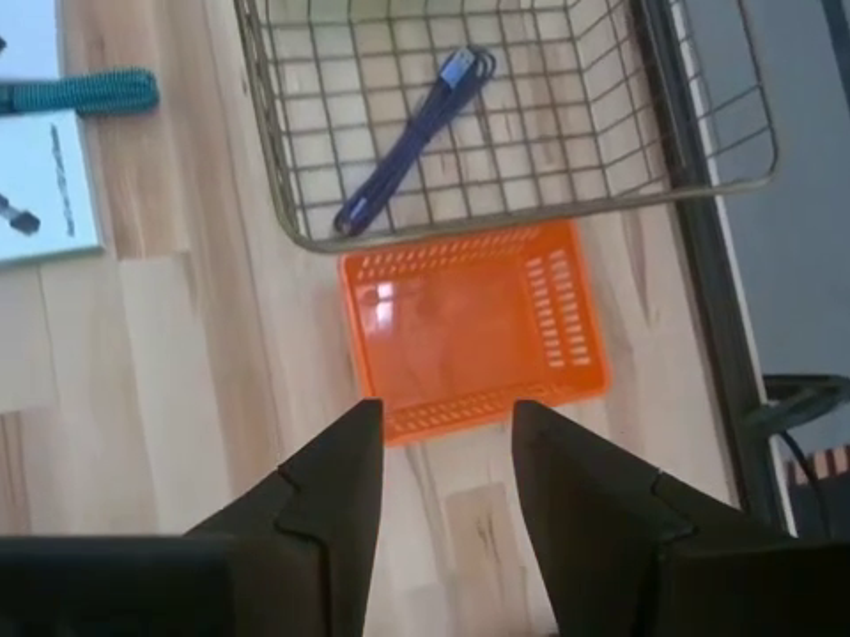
Which way should the gripper move sideways to line up with the orange bin at <473, 328>, left or right?

right

the move from the blue-purple strap at <408, 137> to the orange bin at <473, 328> in camera left/right, up/down, forward/back? In centimeters, please.

4.5 right; 13.2 down; 0.1 forward

